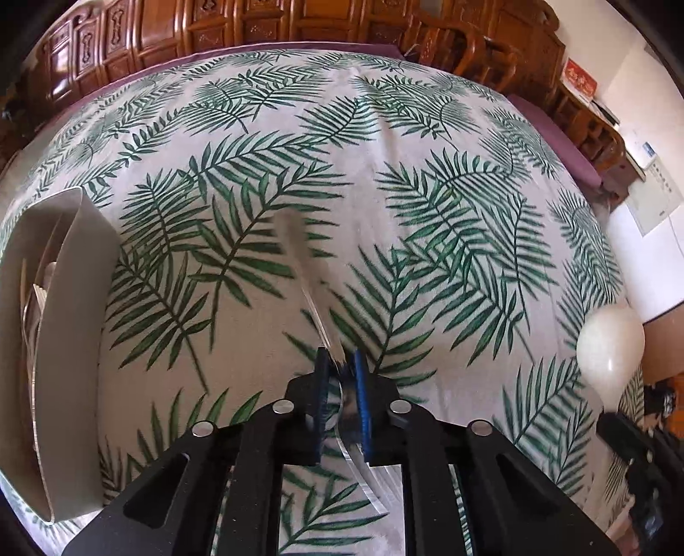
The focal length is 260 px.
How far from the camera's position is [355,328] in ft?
0.449

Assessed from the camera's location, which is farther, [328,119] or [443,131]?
[443,131]

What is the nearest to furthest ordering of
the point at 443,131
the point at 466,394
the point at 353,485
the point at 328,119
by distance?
the point at 353,485 < the point at 466,394 < the point at 328,119 < the point at 443,131

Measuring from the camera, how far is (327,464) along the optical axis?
10.7 cm

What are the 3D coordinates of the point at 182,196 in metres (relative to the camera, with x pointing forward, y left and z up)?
(0.157, 0.116, 0.069)

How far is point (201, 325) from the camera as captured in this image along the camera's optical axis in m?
0.126

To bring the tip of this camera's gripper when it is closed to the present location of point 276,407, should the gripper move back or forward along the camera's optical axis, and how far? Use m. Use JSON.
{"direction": "back", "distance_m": 0.053}

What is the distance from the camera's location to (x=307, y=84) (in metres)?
0.243

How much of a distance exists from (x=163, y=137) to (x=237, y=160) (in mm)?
110

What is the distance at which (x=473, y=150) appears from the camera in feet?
0.747

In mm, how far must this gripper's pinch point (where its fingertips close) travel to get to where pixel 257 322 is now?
47

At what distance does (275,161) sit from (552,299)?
24.8 cm

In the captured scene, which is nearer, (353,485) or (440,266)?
(353,485)

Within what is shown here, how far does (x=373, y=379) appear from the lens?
9.4cm

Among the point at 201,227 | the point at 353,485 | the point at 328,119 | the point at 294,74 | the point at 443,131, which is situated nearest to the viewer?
the point at 353,485

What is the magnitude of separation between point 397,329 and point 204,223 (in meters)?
0.136

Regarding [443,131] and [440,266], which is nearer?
[440,266]

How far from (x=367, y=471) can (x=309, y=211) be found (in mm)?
155

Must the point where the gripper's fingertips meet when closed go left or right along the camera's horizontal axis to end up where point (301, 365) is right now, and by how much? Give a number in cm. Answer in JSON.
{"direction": "left", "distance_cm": 2.0}

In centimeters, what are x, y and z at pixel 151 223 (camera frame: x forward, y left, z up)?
(14.6, 13.4, 4.7)

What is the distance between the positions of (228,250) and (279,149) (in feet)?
0.326

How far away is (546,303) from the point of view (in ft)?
0.533

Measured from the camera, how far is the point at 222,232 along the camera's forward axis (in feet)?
0.490

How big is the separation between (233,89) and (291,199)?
218 millimetres

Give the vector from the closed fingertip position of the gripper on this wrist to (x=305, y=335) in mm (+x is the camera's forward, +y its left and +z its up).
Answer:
(1, 18, 12)

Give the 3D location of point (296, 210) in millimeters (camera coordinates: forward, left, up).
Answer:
(162, 29, 52)

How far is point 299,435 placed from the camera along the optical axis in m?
0.071
